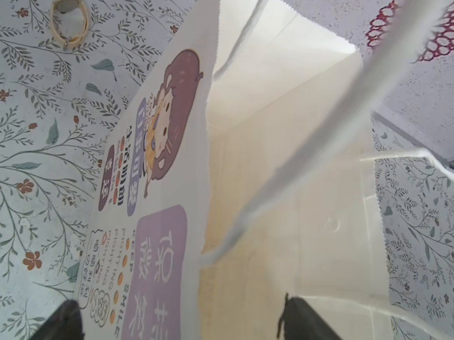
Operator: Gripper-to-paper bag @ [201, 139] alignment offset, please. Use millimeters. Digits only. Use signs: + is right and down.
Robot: [+7, -37]
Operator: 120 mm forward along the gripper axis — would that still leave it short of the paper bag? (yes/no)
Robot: No.
